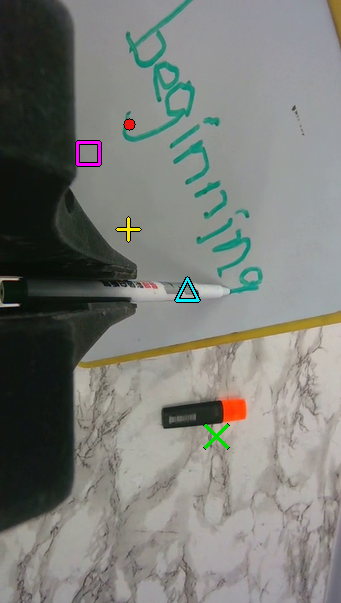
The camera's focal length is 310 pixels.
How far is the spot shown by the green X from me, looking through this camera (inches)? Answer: roughly 15.2 in
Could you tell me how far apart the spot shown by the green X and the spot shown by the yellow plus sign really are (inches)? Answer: roughly 11.4 in
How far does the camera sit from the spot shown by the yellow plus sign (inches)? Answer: roughly 8.6 in
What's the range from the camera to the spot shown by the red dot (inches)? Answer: roughly 7.7 in
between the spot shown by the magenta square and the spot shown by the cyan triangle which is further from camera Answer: the spot shown by the magenta square
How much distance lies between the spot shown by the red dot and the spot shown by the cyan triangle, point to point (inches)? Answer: roughly 4.5 in
